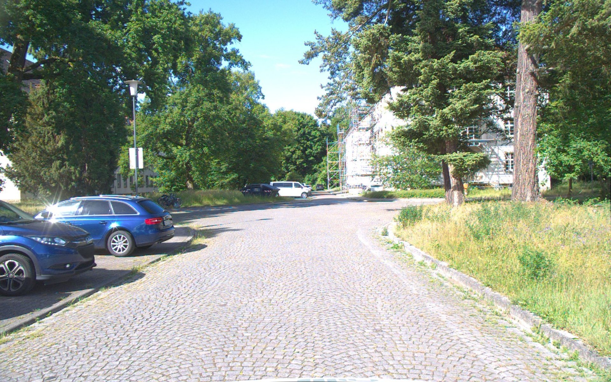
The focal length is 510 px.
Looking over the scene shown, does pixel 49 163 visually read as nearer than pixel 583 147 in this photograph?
No

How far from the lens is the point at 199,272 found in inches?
387

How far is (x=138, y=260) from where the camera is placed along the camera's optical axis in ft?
41.3

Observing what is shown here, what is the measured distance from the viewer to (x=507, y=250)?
952cm

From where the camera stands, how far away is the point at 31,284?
8.04 meters

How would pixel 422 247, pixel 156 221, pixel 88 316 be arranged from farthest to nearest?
pixel 156 221
pixel 422 247
pixel 88 316

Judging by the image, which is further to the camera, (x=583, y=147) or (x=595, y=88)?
(x=595, y=88)

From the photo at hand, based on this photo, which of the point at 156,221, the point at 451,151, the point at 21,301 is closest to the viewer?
the point at 21,301

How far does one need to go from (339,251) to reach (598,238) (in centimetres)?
562

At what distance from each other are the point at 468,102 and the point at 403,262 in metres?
9.36

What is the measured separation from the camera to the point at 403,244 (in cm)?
1332

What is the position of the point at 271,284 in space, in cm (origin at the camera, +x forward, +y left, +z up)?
(831, 63, -149)

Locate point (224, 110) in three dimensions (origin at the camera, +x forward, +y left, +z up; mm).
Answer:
(62419, 10463, 8936)

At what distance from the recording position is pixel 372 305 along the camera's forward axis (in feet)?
22.4

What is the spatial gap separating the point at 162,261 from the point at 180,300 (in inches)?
211

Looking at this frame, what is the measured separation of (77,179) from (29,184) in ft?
13.9

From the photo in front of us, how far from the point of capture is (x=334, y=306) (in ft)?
22.8

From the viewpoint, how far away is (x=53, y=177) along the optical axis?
44.7m

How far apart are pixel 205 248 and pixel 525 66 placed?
1355 centimetres

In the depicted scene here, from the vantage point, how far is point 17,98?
82.5 ft

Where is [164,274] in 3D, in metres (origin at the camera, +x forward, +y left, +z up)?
(10.12, 2.88, -1.63)

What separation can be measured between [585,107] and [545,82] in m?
3.17

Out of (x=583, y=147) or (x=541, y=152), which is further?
(x=541, y=152)
